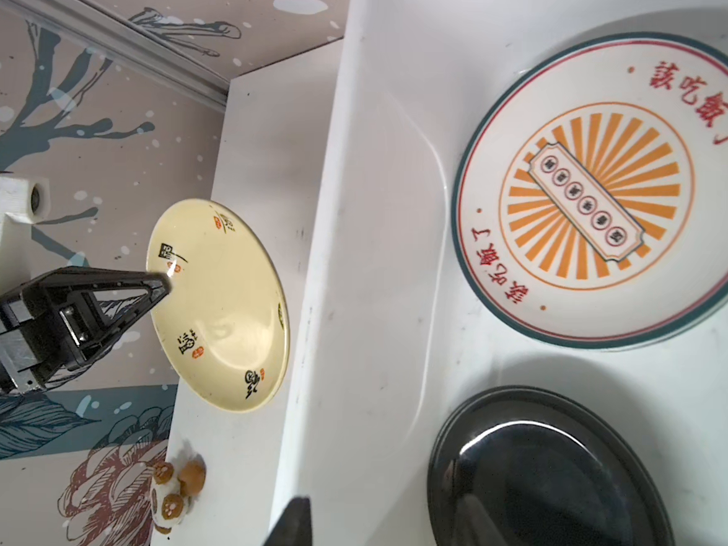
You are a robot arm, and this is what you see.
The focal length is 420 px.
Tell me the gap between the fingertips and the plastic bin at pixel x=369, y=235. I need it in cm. 18.1 centimetres
